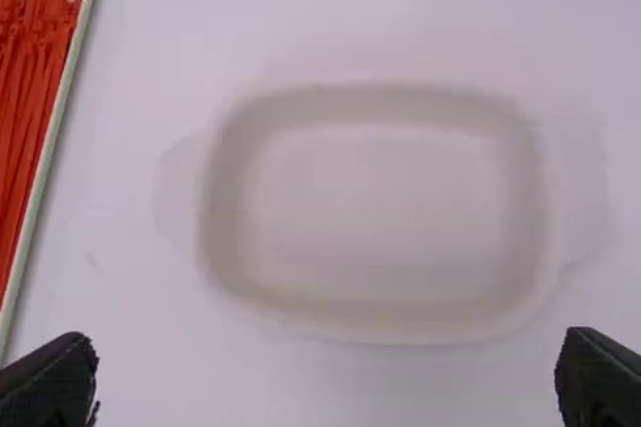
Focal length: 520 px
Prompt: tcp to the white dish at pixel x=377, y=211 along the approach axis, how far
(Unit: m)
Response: 0.20m

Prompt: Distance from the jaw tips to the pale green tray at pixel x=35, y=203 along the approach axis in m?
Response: 0.22m

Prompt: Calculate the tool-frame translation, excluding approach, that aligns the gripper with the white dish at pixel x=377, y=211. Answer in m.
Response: Right: 0.03m, down: 0.08m

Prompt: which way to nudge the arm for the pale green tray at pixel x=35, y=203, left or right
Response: Left

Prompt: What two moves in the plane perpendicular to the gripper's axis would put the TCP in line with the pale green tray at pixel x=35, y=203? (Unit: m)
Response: Left: 0.19m, down: 0.09m

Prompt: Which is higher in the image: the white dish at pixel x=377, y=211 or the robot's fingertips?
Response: The white dish at pixel x=377, y=211

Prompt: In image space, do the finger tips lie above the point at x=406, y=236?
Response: No

